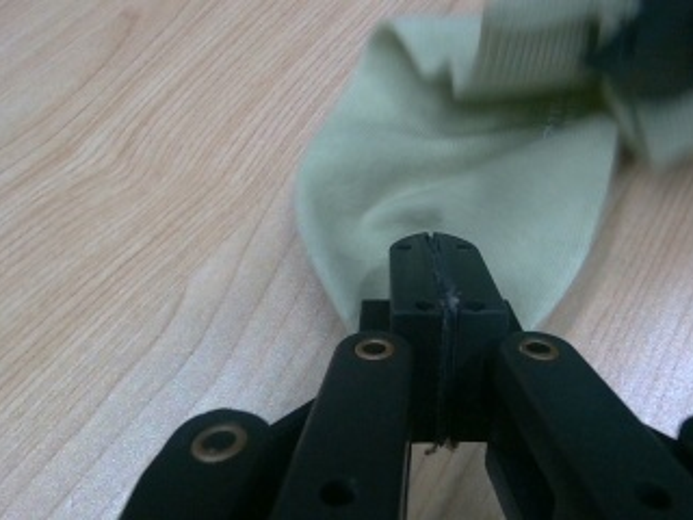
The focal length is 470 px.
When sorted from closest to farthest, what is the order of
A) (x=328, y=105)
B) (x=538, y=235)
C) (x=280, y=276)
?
(x=538, y=235), (x=280, y=276), (x=328, y=105)

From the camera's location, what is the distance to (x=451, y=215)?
105 mm

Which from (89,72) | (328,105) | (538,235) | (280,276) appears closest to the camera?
(538,235)

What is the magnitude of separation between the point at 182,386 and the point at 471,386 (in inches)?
2.75

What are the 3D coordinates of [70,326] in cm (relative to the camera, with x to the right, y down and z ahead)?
(-6.9, 1.7, 12.4)

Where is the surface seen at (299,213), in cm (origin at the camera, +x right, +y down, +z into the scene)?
(-1.1, -1.1, 11.2)

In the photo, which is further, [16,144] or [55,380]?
[16,144]

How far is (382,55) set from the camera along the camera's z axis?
0.13 m

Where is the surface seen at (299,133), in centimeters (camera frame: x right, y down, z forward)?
(-1.3, -3.7, 14.0)

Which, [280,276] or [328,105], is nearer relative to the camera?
[280,276]

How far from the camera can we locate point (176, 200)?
0.14m

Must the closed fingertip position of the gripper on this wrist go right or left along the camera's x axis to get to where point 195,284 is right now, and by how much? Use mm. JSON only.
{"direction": "left", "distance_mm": 57}

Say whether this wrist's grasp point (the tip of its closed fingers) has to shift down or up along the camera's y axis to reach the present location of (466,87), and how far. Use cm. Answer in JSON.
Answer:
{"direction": "up", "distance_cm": 4.8}

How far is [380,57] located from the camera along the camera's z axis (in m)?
0.13

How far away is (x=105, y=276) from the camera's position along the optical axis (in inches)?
5.06

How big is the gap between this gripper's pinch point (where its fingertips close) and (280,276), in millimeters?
37

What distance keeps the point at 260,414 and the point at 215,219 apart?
5.4 cm

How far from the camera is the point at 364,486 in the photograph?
1.88 inches

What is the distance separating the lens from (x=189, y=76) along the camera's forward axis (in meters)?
0.16

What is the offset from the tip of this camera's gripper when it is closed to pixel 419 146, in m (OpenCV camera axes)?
(-0.001, -0.035, 0.002)

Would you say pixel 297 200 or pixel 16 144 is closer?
pixel 297 200

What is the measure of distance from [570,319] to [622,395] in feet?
0.06

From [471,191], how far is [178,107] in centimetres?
9.8

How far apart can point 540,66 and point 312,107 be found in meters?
0.07

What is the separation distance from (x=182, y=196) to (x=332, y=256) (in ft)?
0.18

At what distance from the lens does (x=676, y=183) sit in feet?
0.38

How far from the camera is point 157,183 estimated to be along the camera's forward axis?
0.458 feet
